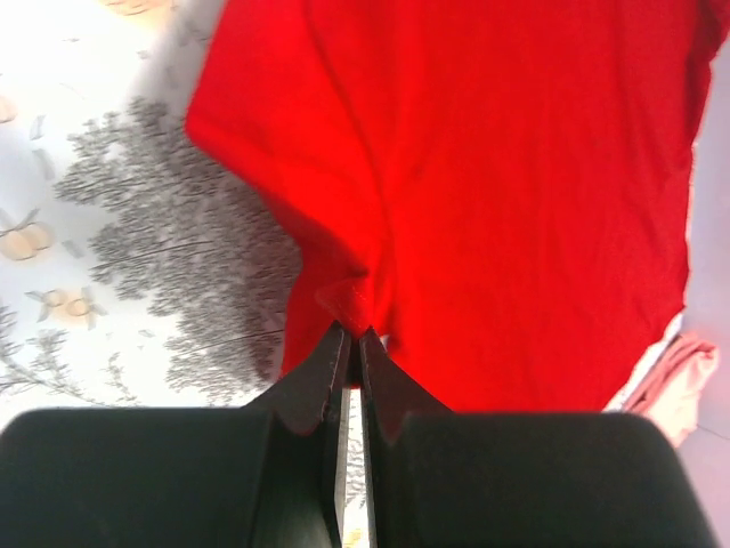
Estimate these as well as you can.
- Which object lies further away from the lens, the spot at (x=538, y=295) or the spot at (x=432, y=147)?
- The spot at (x=538, y=295), by depth.
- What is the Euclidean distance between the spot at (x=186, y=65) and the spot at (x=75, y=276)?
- My estimate is 8.9 cm.
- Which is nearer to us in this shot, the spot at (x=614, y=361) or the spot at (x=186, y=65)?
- Should be the spot at (x=186, y=65).
